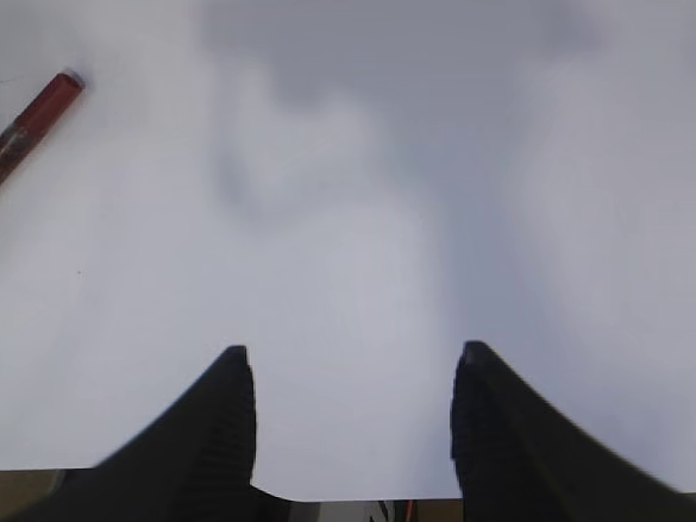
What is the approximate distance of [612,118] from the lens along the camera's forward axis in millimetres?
268

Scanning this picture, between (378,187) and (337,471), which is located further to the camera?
(337,471)

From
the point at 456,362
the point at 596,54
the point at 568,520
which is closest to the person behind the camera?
the point at 568,520

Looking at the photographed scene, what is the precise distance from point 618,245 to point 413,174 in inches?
4.15

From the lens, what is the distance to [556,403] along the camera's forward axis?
1.015ft

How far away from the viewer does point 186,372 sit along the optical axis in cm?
31.6

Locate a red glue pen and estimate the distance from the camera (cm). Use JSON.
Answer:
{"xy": [20, 142], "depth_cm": 27.8}

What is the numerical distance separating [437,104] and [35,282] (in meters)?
0.224

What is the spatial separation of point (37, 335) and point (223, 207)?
0.125 m

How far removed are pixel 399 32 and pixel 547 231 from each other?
0.118m

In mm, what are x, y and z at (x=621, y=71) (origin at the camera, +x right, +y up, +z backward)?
(124, 86, -262)

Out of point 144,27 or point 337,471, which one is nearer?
point 144,27

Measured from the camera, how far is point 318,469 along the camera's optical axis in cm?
32.8

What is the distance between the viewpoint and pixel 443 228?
0.941 feet

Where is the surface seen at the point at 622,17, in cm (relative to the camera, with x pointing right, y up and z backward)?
(12.2, 10.8, -25.6)

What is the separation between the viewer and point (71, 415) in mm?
328

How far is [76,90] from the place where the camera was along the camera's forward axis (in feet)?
0.900

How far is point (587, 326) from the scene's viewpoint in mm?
296
